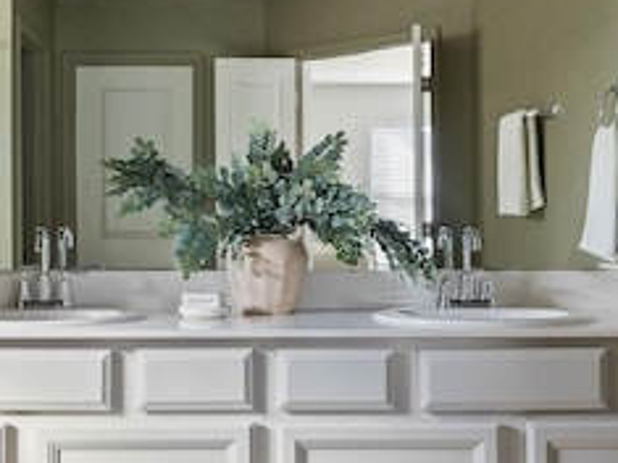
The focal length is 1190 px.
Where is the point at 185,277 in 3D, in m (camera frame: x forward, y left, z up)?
(2.85, 0.30, -0.11)

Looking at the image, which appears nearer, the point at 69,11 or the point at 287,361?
the point at 287,361

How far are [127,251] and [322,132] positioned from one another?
1.85 feet

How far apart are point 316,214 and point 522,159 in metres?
0.55

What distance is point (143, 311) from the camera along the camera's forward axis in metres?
2.92

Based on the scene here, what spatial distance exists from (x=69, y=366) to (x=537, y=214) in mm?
1252

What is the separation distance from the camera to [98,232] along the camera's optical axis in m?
2.93

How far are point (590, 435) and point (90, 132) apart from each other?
1.36 metres

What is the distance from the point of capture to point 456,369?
2.45 m

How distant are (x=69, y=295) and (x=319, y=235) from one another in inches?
25.1

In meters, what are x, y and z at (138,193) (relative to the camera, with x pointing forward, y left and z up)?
(2.90, 0.42, 0.09)

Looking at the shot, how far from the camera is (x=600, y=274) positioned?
2992 millimetres

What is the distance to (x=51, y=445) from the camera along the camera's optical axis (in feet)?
7.79

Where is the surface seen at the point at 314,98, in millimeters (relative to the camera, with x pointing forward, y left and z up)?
(2962, -10, 328)

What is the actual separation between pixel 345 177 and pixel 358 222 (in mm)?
189

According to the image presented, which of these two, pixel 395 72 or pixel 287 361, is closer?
pixel 287 361

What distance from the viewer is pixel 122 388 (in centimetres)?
240

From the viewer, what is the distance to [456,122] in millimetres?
2989

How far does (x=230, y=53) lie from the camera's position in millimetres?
2949

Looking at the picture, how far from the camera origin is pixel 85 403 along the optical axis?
2374mm
